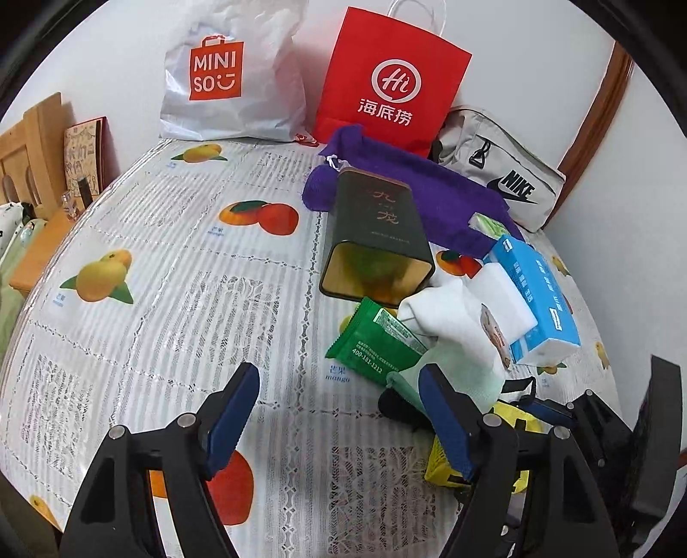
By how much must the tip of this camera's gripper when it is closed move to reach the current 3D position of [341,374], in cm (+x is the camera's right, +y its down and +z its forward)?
(0.2, 1.8, 4.9)

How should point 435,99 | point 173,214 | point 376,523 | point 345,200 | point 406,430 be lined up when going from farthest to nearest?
point 435,99 → point 173,214 → point 345,200 → point 406,430 → point 376,523

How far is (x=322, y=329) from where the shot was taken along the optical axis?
0.199m

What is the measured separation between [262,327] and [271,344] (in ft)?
0.052

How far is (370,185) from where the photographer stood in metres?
0.228

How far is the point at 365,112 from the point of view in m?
0.374

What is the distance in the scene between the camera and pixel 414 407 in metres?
0.160

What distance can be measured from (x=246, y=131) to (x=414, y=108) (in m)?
0.289

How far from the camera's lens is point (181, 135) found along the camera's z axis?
1.048ft

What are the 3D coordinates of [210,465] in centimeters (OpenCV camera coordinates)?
(-3.7, 4.8, 5.8)

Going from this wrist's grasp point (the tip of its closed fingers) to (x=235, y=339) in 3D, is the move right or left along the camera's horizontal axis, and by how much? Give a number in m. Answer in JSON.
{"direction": "left", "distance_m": 0.072}

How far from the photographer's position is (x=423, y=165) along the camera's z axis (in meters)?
0.420

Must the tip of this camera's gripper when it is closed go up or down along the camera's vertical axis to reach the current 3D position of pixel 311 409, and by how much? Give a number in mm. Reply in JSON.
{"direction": "down", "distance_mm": 37}

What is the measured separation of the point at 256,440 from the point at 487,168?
0.554 m

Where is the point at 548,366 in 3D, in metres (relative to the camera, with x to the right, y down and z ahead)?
(0.256, 0.084, 0.240)

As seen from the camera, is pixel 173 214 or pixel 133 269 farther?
pixel 173 214

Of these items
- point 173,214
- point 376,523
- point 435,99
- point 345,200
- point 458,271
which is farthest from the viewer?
point 435,99

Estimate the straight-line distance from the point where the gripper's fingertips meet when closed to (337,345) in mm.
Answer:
53

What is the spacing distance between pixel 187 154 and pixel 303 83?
9.64 inches

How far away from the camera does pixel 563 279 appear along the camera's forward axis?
0.414m

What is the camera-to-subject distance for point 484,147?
397 millimetres

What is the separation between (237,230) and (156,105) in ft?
1.665

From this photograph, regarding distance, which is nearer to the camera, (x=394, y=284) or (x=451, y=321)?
(x=451, y=321)

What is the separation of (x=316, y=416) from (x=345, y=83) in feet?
1.534

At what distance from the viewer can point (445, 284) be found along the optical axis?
20.4 cm

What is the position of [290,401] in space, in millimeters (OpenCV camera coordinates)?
(-31, 67, 159)
